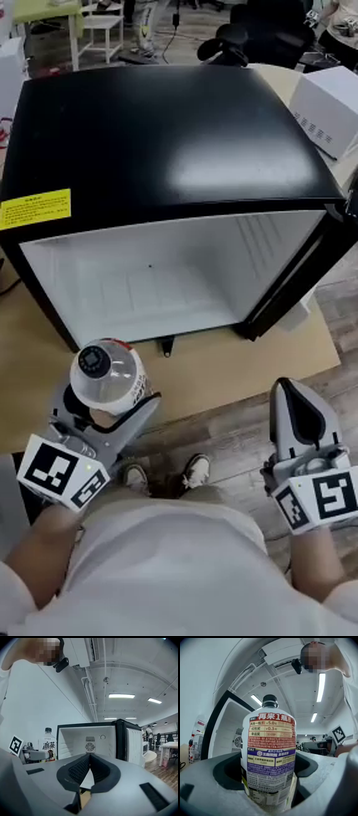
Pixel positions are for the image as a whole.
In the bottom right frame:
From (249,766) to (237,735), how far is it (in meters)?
0.363

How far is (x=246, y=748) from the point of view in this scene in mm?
60

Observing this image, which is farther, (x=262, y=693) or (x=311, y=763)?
(x=262, y=693)

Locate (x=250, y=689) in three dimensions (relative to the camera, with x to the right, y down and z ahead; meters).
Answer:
(-1.070, -2.206, 2.607)

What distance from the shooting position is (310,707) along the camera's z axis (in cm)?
279.2

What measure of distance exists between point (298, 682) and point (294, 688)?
368 millimetres

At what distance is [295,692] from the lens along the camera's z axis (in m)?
2.197

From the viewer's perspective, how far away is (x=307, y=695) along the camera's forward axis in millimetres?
2086

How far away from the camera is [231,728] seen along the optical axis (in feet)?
1.055

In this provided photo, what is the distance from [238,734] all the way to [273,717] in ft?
1.269

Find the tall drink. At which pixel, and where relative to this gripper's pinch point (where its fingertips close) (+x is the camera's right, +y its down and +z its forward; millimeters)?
[269,752], offset (-5, -25, -58)

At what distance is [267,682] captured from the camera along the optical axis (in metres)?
2.057

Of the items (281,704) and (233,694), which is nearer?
(233,694)

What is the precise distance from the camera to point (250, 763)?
0.178 feet

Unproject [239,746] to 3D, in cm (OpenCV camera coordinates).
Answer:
(-22.3, 15.1, 35.7)

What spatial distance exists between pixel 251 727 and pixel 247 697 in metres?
4.137

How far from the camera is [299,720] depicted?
4.364m

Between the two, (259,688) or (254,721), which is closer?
(254,721)
